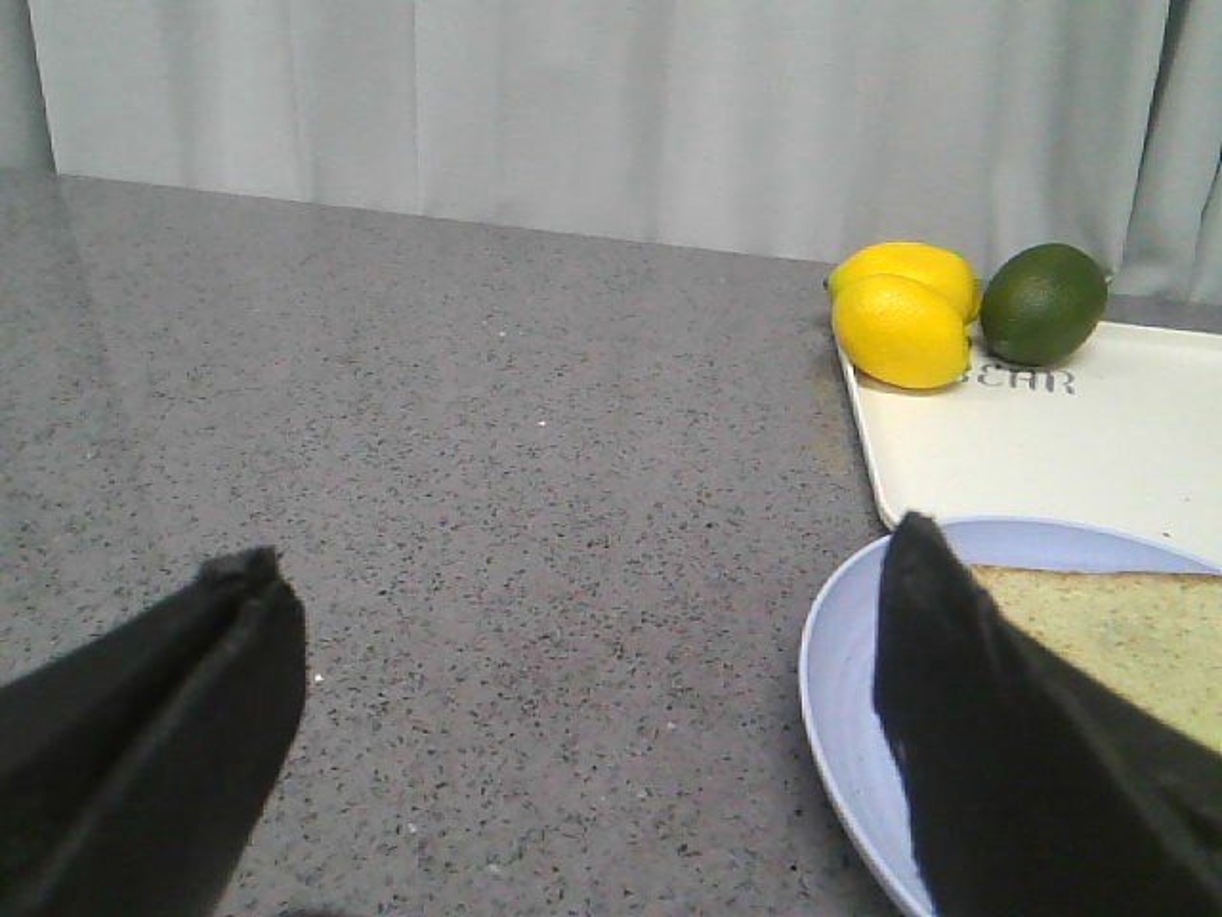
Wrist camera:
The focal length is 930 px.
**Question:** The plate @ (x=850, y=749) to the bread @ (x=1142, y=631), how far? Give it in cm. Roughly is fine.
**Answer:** Best guess: 12 cm.

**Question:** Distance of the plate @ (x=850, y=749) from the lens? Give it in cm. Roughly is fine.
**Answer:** 31 cm or so.

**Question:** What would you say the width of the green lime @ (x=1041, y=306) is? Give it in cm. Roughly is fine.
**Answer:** Approximately 8 cm.

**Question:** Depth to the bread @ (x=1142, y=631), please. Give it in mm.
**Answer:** Somewhere near 340 mm.

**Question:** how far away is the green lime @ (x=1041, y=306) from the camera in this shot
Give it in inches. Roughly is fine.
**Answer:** It's about 22 in away.

